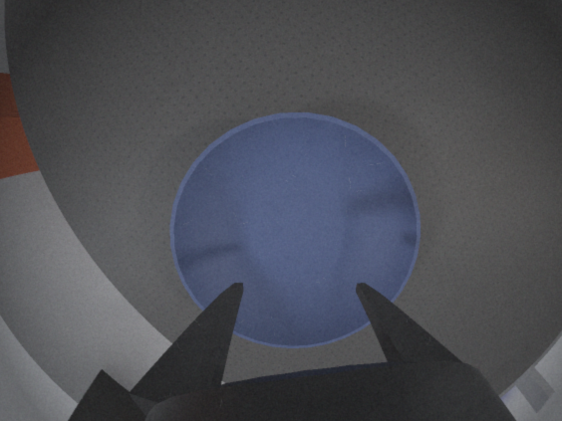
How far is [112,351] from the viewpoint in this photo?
1173mm

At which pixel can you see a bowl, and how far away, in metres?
(295, 227), 0.169 metres

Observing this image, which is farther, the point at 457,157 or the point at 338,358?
the point at 338,358

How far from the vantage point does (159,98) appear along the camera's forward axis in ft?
0.49

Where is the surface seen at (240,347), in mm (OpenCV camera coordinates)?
(-42, 138, 205)

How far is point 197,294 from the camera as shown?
0.15 metres

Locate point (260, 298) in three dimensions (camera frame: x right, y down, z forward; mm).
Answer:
(-17, 69, 175)

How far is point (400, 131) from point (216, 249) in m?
0.16

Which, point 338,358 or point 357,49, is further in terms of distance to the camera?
point 338,358

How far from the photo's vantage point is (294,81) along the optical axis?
147 millimetres

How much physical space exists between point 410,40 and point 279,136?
0.14 metres

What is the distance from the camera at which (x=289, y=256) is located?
17.4 cm

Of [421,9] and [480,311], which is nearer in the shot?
[421,9]

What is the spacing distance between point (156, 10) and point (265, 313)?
0.906 feet

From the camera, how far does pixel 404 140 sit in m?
0.15

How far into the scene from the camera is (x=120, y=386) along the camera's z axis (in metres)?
1.28

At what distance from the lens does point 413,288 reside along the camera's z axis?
18.5cm

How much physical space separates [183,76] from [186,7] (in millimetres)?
68
